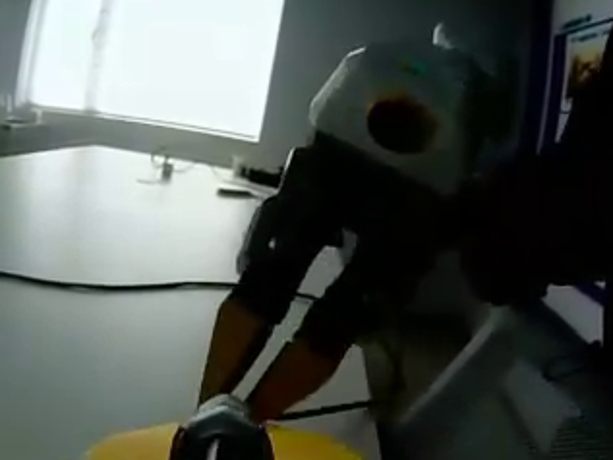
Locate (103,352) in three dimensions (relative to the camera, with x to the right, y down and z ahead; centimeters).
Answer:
(-19.8, 12.4, 35.8)

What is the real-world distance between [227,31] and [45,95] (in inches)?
53.43

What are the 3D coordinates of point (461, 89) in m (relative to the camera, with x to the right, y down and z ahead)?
(0.061, -0.053, 0.143)

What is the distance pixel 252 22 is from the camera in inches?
86.29

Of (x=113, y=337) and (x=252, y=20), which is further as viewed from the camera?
(x=252, y=20)

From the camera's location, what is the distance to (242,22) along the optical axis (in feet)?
7.195

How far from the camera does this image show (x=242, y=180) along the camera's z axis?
1682mm

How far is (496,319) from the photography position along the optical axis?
12.74 inches

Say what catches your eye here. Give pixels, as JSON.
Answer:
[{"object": "cable gland", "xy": [223, 435]}]

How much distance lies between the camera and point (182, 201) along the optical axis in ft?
3.552

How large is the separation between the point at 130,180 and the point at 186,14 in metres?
1.521

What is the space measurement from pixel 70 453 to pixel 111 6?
2752 millimetres

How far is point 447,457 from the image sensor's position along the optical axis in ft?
0.933

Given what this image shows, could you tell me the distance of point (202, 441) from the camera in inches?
4.07

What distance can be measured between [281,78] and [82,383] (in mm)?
2175

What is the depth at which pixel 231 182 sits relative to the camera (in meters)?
1.575

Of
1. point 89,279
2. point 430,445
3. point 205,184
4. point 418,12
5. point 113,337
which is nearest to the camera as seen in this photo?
point 430,445

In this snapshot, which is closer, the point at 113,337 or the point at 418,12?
the point at 113,337
